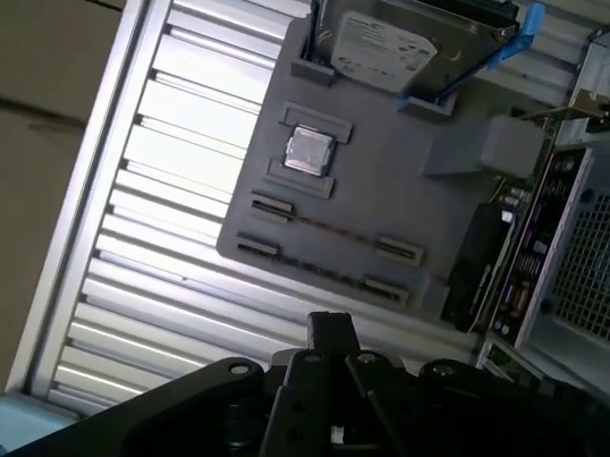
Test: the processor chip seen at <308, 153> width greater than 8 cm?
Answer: nope
